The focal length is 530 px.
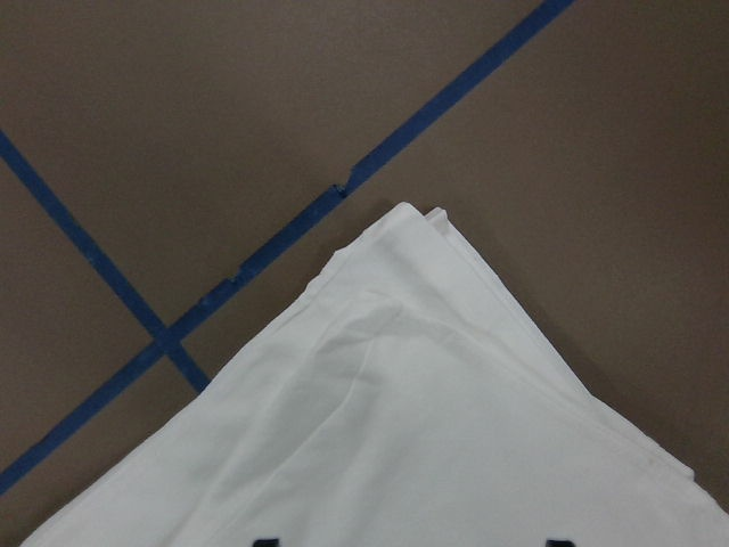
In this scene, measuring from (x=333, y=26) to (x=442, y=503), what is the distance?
0.25 meters

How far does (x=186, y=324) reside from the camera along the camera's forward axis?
283mm

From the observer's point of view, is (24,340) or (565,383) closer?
(565,383)

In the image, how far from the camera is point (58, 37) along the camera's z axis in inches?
11.19

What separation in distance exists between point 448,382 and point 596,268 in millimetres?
94

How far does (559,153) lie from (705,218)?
3.06 inches

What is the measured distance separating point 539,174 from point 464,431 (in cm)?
13.5

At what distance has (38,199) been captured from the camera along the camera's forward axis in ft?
0.94

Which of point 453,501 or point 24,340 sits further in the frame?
point 24,340

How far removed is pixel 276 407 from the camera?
0.28m

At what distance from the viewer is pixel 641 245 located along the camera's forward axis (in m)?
0.26

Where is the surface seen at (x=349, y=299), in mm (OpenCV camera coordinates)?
(-9, 14, 271)

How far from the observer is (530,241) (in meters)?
0.27

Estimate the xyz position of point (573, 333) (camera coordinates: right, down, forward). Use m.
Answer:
(0.105, 0.031, 0.265)

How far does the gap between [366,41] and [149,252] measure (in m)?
0.16

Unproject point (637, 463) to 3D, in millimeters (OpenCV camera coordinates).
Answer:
(136, 96, 263)

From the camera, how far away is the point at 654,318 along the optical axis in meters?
0.26

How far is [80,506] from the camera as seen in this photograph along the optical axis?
0.939 ft

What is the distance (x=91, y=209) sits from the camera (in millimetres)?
285

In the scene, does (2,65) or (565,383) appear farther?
(2,65)

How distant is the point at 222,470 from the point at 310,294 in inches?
4.14
